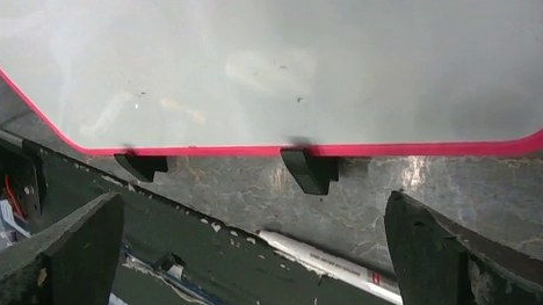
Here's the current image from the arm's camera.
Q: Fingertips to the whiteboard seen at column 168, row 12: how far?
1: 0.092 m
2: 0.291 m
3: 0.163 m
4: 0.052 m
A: 1
